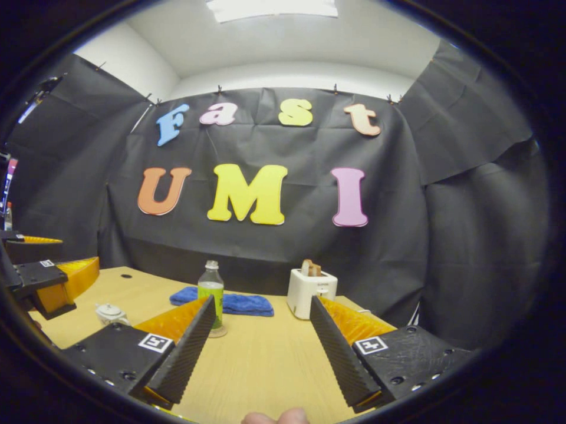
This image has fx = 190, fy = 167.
The spot at (115, 259) lies at roughly 76.4 cm from the camera.
In this image, the depth of the spot at (386, 146) is roughly 86.0 cm.
The camera sees the spot at (173, 219) at a depth of 80.7 cm.
The spot at (424, 239) appears at a camera distance of 69.1 cm.
